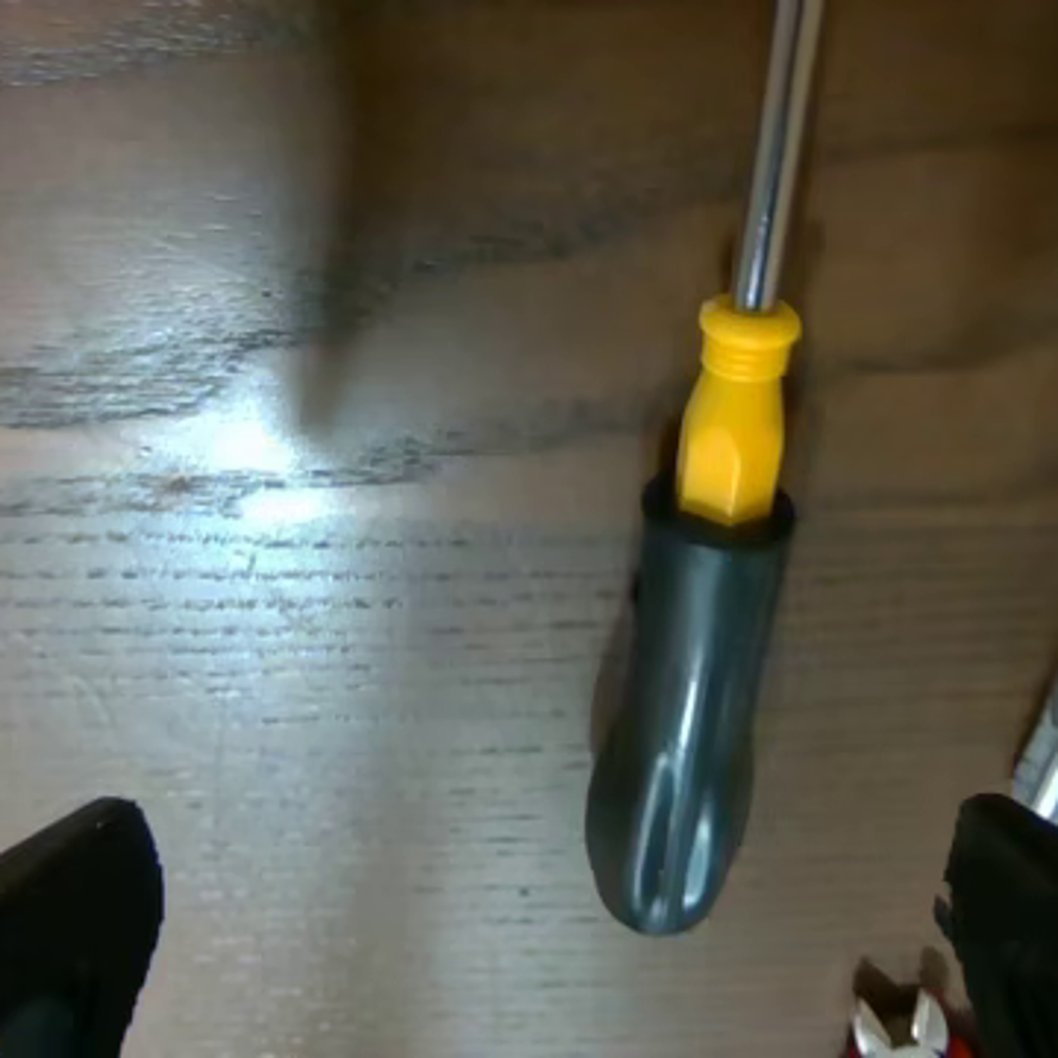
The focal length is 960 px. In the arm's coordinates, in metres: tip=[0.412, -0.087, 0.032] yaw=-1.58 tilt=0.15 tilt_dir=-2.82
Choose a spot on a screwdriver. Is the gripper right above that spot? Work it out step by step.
Screwdriver: at (671, 783)
Spot straight below the gripper: (521, 605)
Offset right in the image ~ 0.019 m
Offset up in the image ~ -0.016 m
Image right, in the arm's axes = (cos(yaw), sin(yaw)) = (cos(-1.58), sin(-1.58)) = (-0.009, -1.000)
Image up, in the arm's axes = (-sin(yaw), cos(yaw)) = (1.000, -0.009)
Move = offset right * image right + offset up * image up = 0.019 * (-0.009, -1.000) + (-0.016) * (1.000, -0.009) = (-0.016, -0.019) m
Goal = tip + move = (0.412, -0.087) + (-0.016, -0.019) = (0.396, -0.106) m
Length of the move = sqrt((-0.016)**2 + (-0.019)**2) = 0.025 m
Lined up (within 0.02 m)? 0.025 >= 0.02, so no
